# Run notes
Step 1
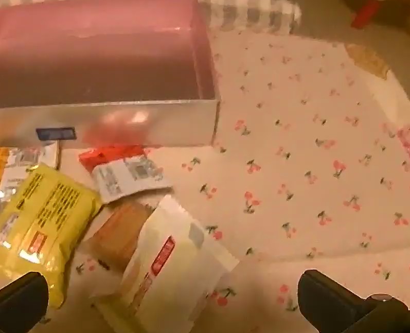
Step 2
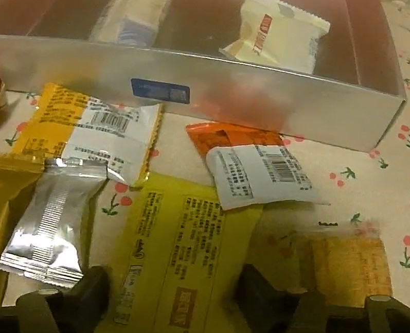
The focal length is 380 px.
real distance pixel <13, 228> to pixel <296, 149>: 152 mm.
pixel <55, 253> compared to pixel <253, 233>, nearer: Pixel <55, 253>.
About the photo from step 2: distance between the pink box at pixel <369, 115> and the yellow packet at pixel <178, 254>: 119 mm.
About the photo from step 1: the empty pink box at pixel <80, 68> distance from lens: 374 mm.
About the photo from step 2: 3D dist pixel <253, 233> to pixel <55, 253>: 91 mm.
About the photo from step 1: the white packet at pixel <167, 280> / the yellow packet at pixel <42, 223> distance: 85 mm.
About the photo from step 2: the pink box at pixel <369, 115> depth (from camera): 186 mm.
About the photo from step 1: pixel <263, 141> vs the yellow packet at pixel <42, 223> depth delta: 104 mm.
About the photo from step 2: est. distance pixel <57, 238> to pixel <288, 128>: 132 mm.
